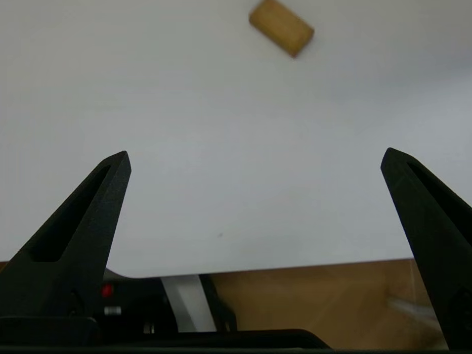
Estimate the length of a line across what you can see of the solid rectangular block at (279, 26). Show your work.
True size ≈ 3.4 cm
Endpoints: (270, 39), (292, 11)
Size in pixels = √((292 − 270)² + (39 − 11)²) = 36 px
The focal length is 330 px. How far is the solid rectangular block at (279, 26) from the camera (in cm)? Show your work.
Depth = focal length × true size ÷ size in pixels = 330 × 3.4 ÷ 36 = 31.2 cm
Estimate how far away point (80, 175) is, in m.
0.308
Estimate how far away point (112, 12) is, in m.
0.327
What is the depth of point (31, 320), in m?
0.061
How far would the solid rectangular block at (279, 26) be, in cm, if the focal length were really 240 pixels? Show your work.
Depth = focal length × true size ÷ size in pixels = 240 × 3.4 ÷ 36 = 22.7 cm
